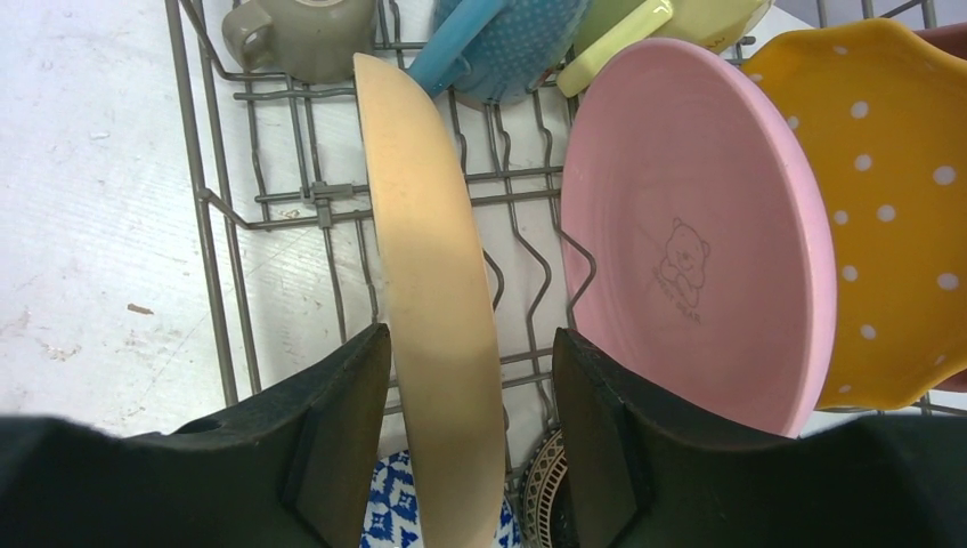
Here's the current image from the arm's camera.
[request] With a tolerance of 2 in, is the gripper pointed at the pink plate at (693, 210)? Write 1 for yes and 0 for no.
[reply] 0
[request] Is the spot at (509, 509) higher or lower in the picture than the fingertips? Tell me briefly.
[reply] In the picture, the spot at (509, 509) appears lower than the fingertips.
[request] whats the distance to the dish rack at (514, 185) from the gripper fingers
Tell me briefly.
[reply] The distance separating the dish rack at (514, 185) from the fingertips is 7.6 in.
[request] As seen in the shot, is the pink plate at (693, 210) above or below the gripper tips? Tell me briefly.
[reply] The pink plate at (693, 210) appears above the gripper tips in the shot.
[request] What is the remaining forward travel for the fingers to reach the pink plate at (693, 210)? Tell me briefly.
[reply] The axial distance from the jaws to the pink plate at (693, 210) is 2.6 in.
